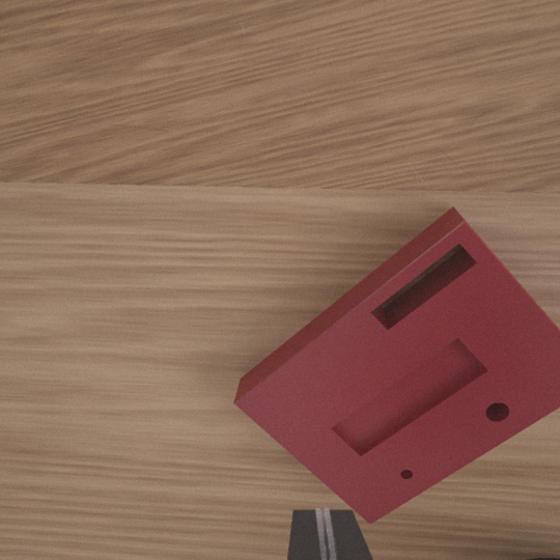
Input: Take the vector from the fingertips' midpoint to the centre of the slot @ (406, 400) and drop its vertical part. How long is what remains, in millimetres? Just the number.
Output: 40
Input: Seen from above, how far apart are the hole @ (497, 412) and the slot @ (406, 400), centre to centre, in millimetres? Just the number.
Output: 40
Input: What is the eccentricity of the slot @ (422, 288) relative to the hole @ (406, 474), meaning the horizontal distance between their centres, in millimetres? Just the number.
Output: 97
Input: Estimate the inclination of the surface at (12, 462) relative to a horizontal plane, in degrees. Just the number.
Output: 0
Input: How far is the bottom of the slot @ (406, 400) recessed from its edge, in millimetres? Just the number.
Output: 5
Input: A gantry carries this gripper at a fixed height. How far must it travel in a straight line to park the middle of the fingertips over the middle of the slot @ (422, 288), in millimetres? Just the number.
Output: 55
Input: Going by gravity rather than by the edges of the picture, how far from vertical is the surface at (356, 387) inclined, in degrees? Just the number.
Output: 90
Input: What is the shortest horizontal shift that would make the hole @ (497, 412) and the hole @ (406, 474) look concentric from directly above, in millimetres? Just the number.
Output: 53
